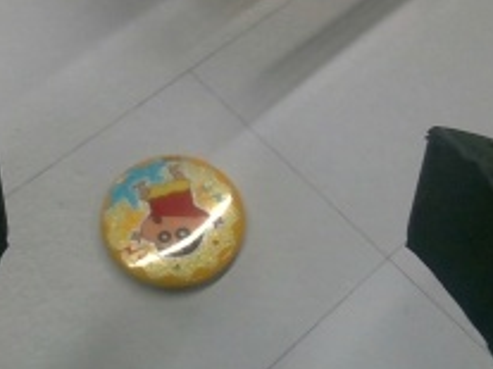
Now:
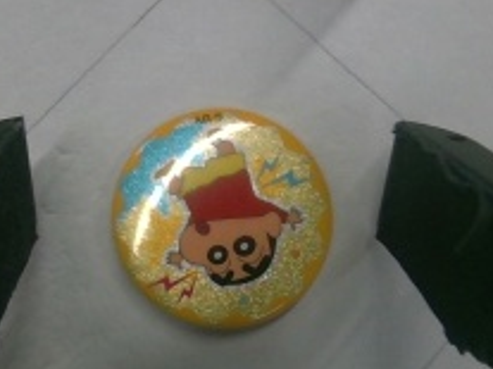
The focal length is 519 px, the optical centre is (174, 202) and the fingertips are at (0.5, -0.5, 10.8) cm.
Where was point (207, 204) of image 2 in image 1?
[163, 206]
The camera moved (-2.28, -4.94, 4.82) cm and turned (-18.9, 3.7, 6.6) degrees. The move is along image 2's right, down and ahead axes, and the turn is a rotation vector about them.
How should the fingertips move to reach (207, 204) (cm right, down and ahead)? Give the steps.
Match in image 1: (163, 206)
Lens distortion: small
With the camera's turn undone = (163, 206) rotated by (18.9, -3.7, -6.6) degrees = (118, 32)
Shift in y = 32 - 204 = -172 px
Pixels from centre = 32 - 202 = -170 px
Depth = (focal length * move down - pixels from centre * move ahead) / shift = (519 * (-4.94) - (-170) * 4.82) / (-172) = (-2563.86 - (-819.4)) / (-172) = -1744.46 / (-172) = 10.1 cm
Right of the camera = (x - centre x) * depth / focal length = (207 - 174) * 10.1 / 519 = 0.6 cm
Down from the camera = (y - centre y) * depth / focal length = (204 - 202) * 10.1 / 519 = 0.0 cm
From the fingertips = (right, down, depth) - fingertips = (0.6, 0.0, 10.1) - (0.5, -0.5, 10.8) = (0.1, 0.5, -0.7) cm
Is that point where the fingertips would close? yes
